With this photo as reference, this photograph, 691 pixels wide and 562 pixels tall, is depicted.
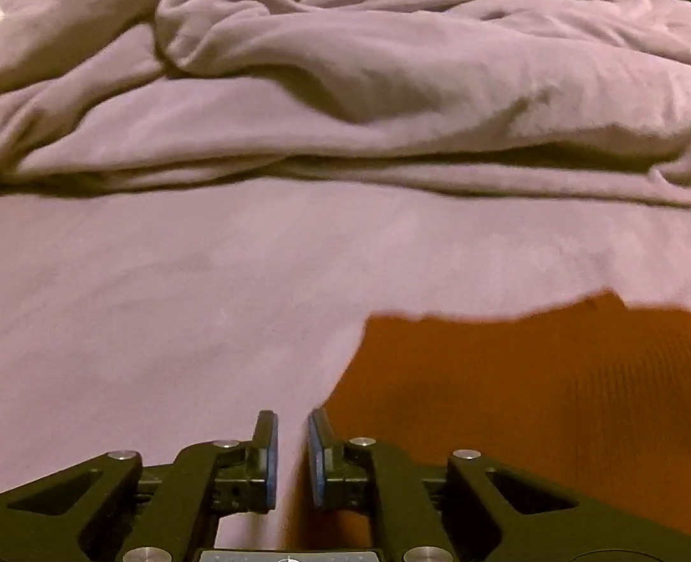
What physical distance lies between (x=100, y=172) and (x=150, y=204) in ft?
0.26

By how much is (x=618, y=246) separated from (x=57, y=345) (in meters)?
0.39

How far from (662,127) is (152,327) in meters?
0.44

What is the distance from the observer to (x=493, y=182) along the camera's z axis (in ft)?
1.20

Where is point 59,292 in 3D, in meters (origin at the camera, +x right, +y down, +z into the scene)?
(-0.195, 0.006, 0.286)

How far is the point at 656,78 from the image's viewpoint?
0.35m

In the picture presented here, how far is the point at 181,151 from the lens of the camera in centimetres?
37.9

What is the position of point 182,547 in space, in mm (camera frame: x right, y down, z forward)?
(-23, 39, 60)

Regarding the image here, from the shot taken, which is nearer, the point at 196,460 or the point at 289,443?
the point at 196,460

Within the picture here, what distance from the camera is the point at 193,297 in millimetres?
282

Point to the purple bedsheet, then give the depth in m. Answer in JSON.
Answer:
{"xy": [63, 331], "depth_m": 0.260}

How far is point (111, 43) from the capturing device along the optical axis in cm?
41.7

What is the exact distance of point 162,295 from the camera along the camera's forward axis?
0.28m

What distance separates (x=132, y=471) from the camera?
83 millimetres

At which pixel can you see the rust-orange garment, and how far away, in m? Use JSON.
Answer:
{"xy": [572, 395], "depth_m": 0.203}

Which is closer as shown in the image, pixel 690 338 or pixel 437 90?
pixel 690 338

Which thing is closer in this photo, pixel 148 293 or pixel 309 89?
pixel 148 293

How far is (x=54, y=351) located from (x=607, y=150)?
44.9cm

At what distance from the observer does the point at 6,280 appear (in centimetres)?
29.7
